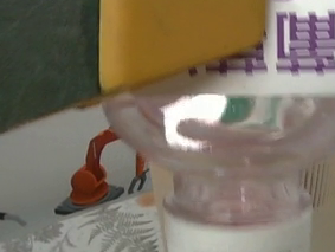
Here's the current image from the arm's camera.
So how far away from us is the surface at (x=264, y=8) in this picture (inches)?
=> 4.0 in, roughly.
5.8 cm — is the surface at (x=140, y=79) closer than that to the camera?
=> no
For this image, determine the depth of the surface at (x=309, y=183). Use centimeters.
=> About 40.8 cm.
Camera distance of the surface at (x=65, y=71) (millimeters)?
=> Depth: 82 mm.
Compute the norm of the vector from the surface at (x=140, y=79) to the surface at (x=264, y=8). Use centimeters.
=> roughly 3.5 cm
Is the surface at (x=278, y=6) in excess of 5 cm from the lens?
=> yes
